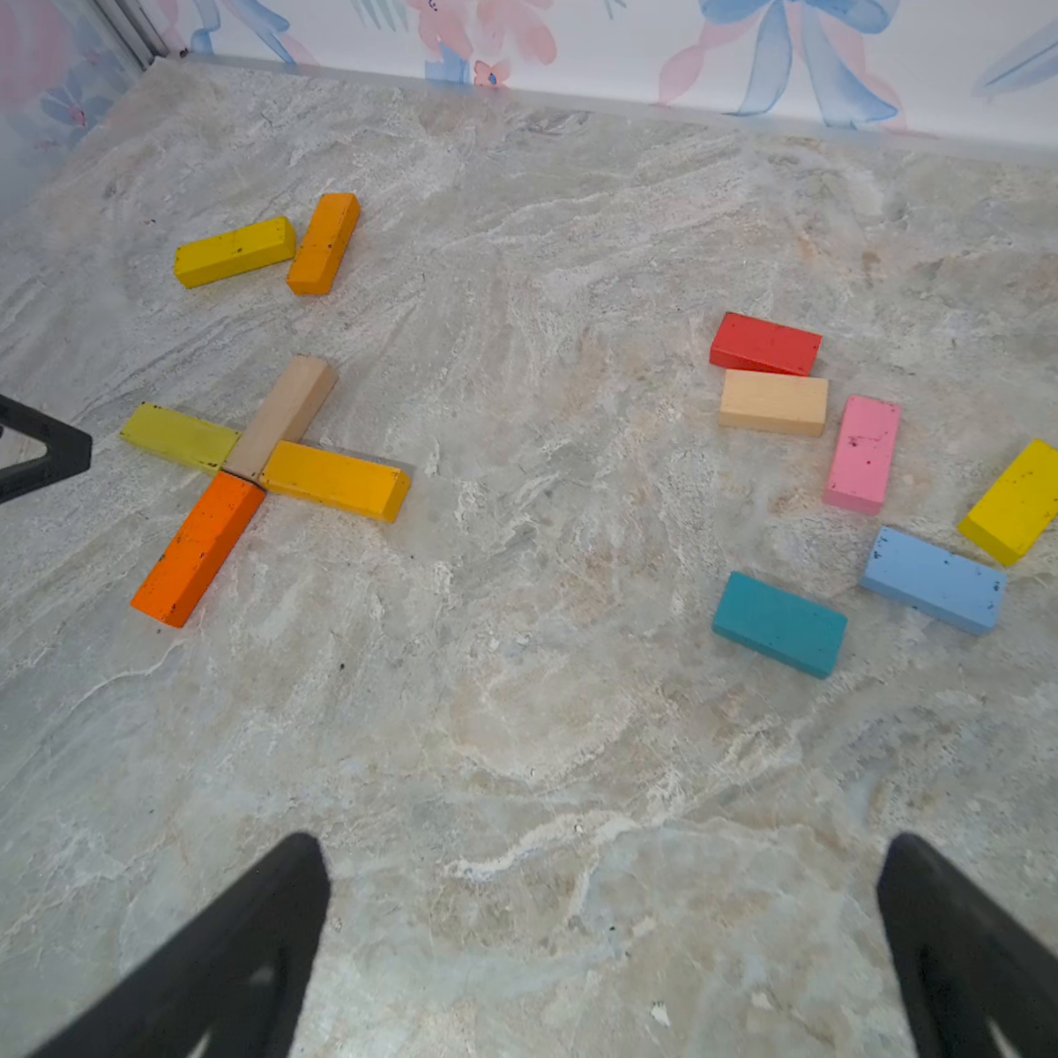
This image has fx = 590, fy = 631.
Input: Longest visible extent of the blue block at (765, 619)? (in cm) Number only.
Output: 6.1
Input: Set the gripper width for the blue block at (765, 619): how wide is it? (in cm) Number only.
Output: 3.2
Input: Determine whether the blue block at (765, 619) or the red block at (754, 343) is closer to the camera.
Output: blue block
